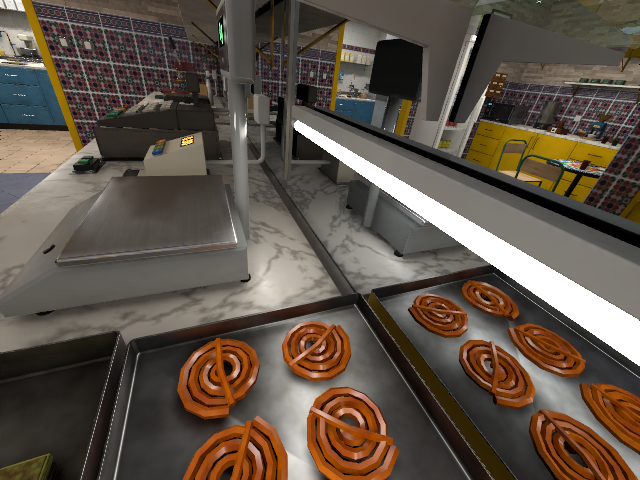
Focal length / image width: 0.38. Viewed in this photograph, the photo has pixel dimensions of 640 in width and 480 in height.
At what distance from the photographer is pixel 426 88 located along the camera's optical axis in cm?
23.6

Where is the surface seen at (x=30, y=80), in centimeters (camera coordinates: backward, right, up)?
(-390.7, -427.6, 235.6)

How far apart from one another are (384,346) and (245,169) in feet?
1.305

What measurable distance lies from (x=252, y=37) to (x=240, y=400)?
0.453 meters

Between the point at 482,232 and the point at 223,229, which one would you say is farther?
the point at 223,229

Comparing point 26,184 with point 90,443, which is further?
point 26,184

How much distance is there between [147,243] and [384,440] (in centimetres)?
39.7

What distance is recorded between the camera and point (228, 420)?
0.933 ft

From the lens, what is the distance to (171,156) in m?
0.755

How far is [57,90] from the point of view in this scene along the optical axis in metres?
2.619

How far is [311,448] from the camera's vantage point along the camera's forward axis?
0.864ft

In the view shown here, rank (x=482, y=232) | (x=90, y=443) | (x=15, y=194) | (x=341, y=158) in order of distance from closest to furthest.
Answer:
(x=482, y=232) → (x=90, y=443) → (x=341, y=158) → (x=15, y=194)

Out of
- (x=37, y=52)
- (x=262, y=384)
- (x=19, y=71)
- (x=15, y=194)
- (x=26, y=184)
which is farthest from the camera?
(x=37, y=52)

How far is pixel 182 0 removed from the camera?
0.863 meters

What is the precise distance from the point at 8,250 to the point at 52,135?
5.354 m

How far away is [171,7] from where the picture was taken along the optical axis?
2.616m

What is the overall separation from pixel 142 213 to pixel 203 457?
15.15 inches

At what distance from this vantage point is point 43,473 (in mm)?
215

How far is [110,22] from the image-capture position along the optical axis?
8.267ft

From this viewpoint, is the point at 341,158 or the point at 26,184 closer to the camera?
the point at 341,158

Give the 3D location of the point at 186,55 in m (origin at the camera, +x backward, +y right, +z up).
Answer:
(-2.846, -1.436, 1.985)

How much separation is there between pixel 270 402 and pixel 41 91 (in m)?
6.084

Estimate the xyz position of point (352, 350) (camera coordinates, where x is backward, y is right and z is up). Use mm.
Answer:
(-375, 46, -157)
